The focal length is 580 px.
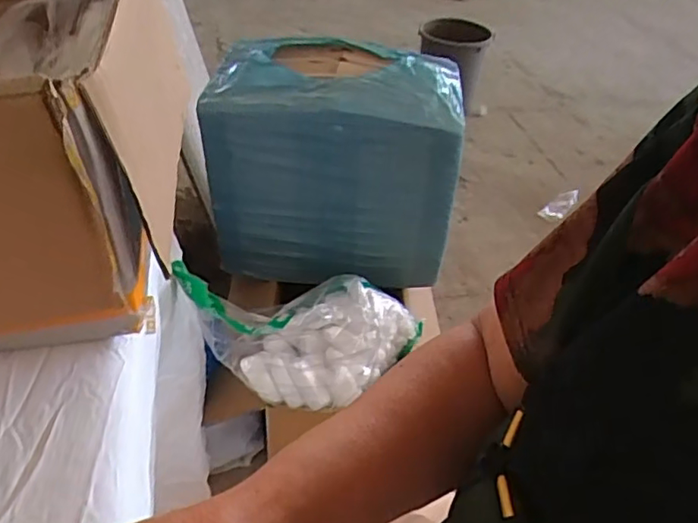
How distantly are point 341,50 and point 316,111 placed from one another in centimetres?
22.8

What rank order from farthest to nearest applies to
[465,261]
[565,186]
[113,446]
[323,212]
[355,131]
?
[565,186] → [465,261] → [323,212] → [355,131] → [113,446]

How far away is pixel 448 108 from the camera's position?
92.9 cm

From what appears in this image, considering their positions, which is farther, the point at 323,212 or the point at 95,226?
the point at 323,212

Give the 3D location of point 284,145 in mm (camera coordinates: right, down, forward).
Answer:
(-102, -185, 922)

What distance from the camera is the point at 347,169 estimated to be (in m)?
0.953

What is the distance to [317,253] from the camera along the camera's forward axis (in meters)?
1.051

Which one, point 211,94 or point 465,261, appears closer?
point 211,94

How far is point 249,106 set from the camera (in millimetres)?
887

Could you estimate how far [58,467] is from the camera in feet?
1.265

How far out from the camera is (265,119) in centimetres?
89.6

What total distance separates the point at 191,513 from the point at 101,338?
0.255m

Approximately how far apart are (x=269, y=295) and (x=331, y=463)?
78.2 cm

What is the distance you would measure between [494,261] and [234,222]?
901mm

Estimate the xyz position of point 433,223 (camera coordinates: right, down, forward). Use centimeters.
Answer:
(14.8, -6.6, 101.3)

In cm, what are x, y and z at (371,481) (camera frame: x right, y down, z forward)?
(1.2, 11.7, 30.6)

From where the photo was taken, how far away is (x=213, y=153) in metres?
0.936

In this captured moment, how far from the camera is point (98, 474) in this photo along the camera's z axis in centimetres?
39.1

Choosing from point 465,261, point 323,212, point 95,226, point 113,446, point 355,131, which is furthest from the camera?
point 465,261

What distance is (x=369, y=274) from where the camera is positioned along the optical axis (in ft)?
3.563

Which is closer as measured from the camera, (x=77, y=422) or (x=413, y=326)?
(x=77, y=422)

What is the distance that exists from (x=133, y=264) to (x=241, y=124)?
49.9 centimetres

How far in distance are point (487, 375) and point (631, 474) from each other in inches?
5.38
